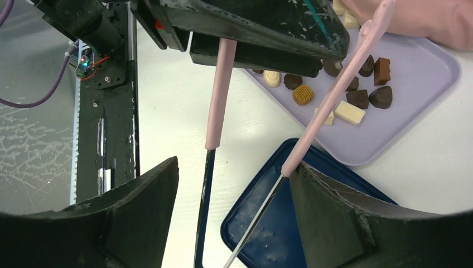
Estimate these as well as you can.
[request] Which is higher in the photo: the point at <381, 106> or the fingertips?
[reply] The point at <381, 106>
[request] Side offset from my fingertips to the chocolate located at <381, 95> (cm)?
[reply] 20.7 cm to the right
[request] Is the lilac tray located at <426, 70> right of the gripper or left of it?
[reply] Right
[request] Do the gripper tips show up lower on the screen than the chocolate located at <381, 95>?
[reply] Yes
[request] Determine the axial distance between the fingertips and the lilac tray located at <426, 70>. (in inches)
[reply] Approx. 8.3 in
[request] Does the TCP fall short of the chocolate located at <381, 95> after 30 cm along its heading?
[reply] No
